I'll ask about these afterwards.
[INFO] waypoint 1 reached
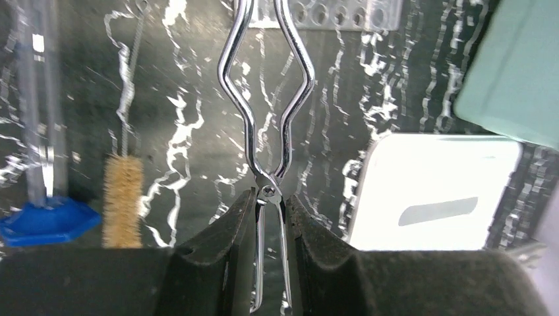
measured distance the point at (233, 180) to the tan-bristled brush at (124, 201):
9 centimetres
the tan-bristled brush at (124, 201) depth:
22 centimetres
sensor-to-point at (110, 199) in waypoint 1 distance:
21 centimetres
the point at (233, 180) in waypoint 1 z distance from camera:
27 centimetres
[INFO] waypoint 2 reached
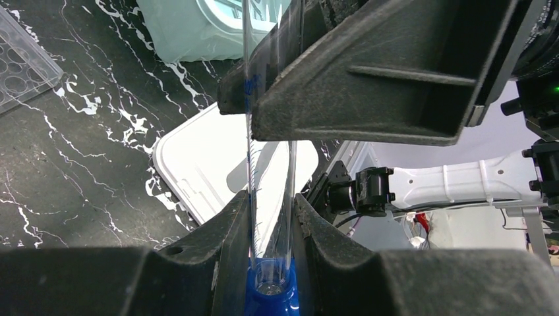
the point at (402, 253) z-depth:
3 centimetres
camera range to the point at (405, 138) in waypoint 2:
10 centimetres
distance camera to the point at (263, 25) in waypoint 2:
10 centimetres
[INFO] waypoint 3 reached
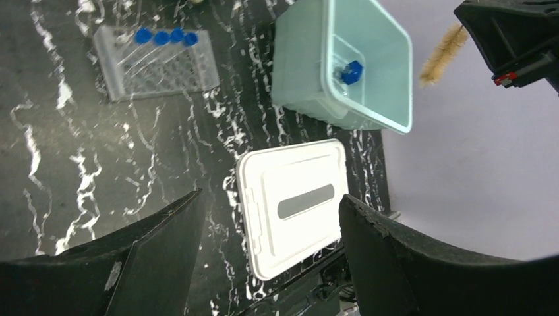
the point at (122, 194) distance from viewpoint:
34 centimetres
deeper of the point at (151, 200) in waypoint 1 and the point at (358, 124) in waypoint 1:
The point at (358, 124) in waypoint 1
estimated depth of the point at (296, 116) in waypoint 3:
56 centimetres
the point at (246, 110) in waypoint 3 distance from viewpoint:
47 centimetres
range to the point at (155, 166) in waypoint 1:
24 centimetres
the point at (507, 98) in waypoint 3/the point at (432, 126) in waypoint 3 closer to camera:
The point at (507, 98) in waypoint 3
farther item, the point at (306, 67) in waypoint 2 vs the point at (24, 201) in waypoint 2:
The point at (24, 201) in waypoint 2
